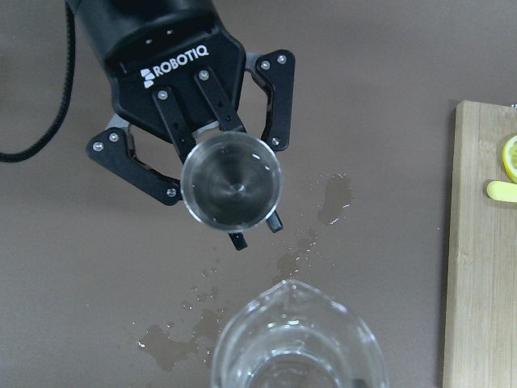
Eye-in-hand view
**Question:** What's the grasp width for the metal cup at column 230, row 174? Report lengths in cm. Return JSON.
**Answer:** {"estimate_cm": 4.7}

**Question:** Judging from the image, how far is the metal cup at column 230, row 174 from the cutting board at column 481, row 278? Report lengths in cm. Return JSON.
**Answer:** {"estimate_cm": 35.3}

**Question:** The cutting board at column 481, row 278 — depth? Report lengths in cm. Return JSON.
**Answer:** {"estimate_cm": 40.5}

